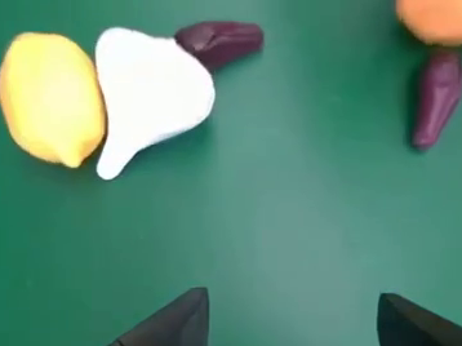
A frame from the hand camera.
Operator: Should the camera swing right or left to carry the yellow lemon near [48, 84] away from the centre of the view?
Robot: right
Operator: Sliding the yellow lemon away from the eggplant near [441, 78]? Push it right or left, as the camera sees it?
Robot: left
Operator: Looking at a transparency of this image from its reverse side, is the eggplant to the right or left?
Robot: left
